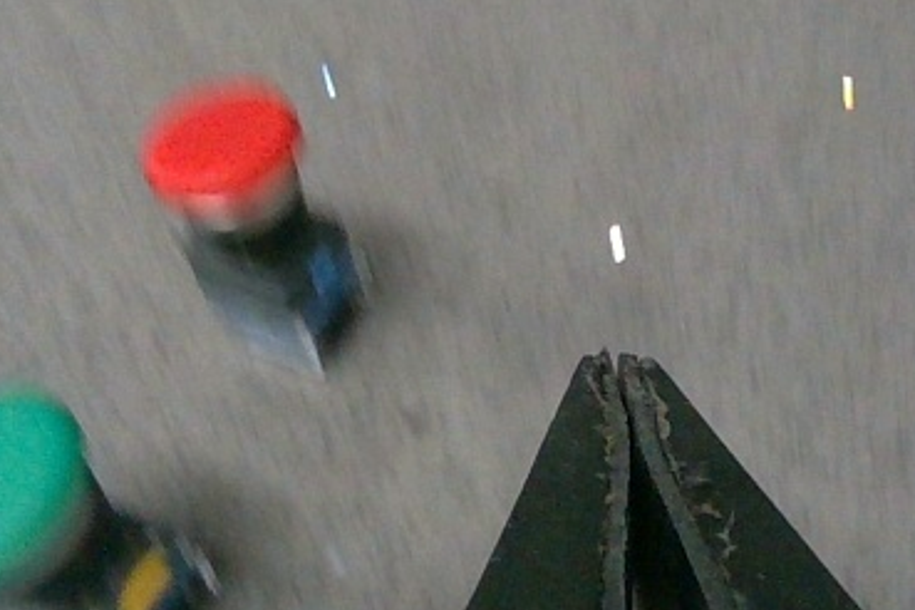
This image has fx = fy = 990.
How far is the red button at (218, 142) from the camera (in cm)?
23.5
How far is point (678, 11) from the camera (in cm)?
36.8
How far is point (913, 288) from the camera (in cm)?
27.6
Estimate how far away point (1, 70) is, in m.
0.382
